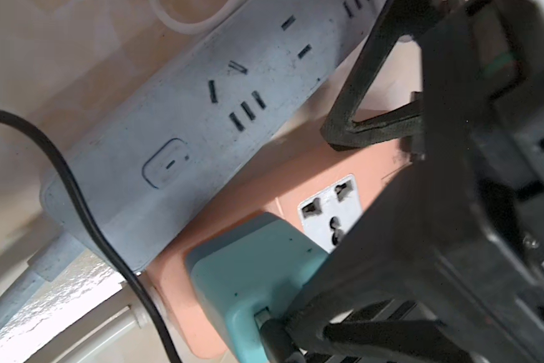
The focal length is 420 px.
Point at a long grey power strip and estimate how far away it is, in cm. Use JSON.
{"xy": [158, 159], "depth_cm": 15.1}
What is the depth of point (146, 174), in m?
0.149
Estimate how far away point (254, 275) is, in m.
0.145
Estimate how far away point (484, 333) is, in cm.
9.9
